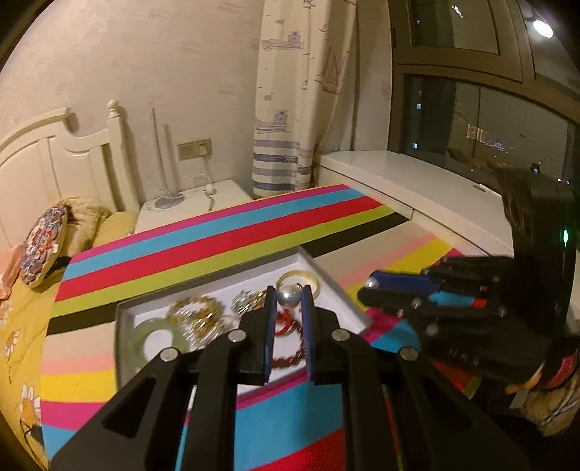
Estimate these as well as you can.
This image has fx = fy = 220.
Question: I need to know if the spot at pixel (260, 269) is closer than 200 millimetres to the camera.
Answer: No.

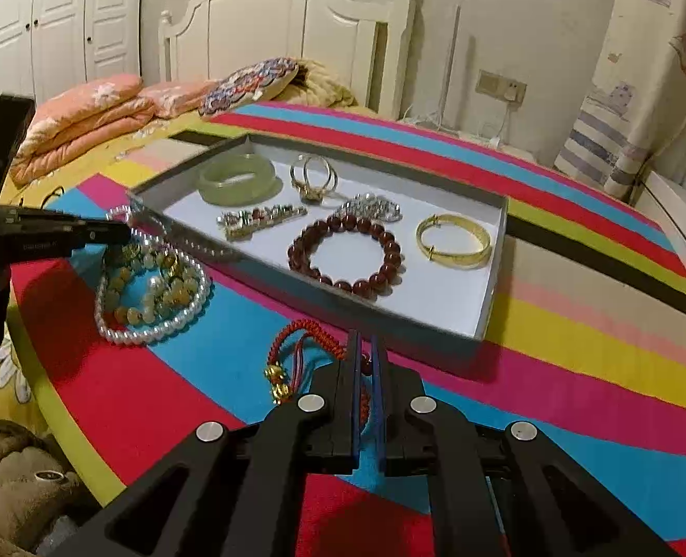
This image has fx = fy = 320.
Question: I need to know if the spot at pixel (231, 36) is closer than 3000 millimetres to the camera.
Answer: Yes.

